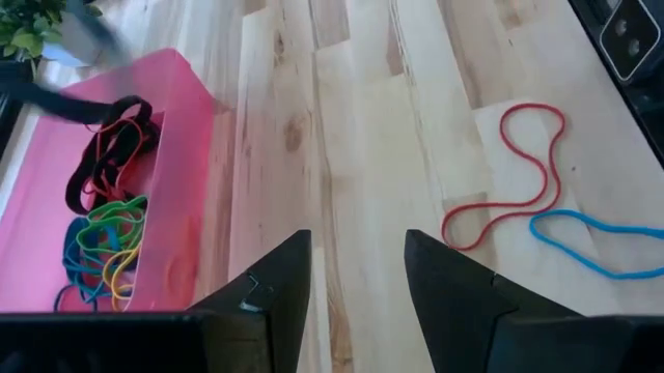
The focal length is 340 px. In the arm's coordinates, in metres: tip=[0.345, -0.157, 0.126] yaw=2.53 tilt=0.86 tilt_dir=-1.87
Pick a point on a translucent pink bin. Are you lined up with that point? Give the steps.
Translucent pink bin: pixel (37, 217)
Spot straight below the gripper: (421, 302)
Error right in the image ≈ -0.377 m
Error up in the image ≈ 0.098 m
Image right, in the arm's axes = (cos(yaw), sin(yaw)) = (cos(2.53), sin(2.53)) = (-0.819, 0.574)
Image up, in the arm's axes = (-sin(yaw), cos(yaw)) = (-0.574, -0.819)
Move = error right × image right + error up × image up = -0.377 × (-0.819, 0.574) + 0.098 × (-0.574, -0.819) = (0.253, -0.297) m
New position = tip + move = (0.345, -0.157) + (0.253, -0.297) = (0.598, -0.454) m
Length of the move = √(0.253² + (-0.297)²) = 0.390 m
Lined up (within 0.02 m)? 0.390 ≥ 0.02, so no
